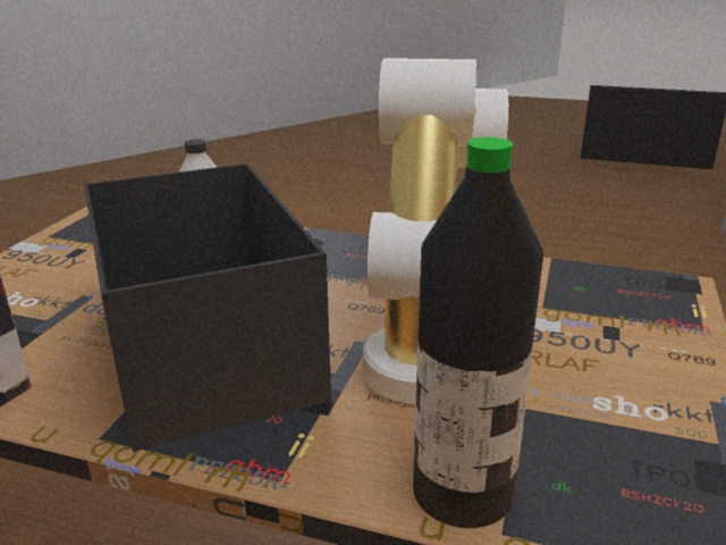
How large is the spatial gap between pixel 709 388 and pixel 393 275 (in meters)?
0.369

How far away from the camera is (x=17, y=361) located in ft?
2.355

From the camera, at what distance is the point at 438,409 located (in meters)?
0.524

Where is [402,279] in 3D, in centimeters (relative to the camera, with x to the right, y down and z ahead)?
(3.8, 0.7, 65.9)

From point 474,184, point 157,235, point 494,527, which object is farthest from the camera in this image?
point 157,235

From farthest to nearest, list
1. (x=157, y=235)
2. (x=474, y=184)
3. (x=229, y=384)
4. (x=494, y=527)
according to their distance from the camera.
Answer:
(x=157, y=235), (x=229, y=384), (x=494, y=527), (x=474, y=184)

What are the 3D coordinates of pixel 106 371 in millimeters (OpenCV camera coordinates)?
(-287, 111, 767)

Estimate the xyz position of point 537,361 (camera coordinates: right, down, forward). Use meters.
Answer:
(0.198, 0.101, 0.779)

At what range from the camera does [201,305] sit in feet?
2.011

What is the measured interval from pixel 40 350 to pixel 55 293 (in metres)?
0.146

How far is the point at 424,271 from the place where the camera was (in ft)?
1.617

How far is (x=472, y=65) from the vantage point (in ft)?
2.260

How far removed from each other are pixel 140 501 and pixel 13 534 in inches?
9.71

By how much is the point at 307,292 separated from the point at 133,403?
0.189 m

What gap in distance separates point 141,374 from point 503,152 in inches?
14.82

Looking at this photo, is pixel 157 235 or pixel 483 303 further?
pixel 157 235

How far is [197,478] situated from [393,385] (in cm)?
21.0

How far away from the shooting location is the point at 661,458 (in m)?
0.637

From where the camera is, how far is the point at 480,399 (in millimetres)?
505

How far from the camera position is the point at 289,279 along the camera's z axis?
0.637 metres

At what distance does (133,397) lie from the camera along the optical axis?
625mm

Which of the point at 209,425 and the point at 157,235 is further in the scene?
the point at 157,235

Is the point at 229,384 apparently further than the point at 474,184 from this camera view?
Yes
